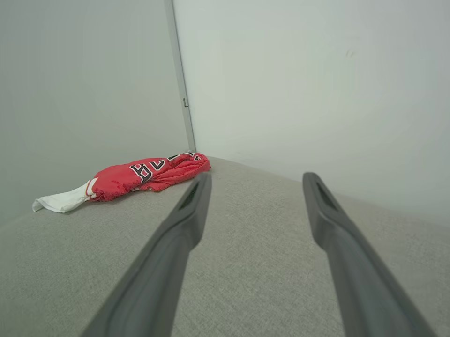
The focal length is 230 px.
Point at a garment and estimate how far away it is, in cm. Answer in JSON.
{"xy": [152, 173], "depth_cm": 45.2}
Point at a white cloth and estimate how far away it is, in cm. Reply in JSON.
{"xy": [60, 202], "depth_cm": 42.8}
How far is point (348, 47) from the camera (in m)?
0.51
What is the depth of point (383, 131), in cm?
50.9
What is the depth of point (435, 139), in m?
0.45
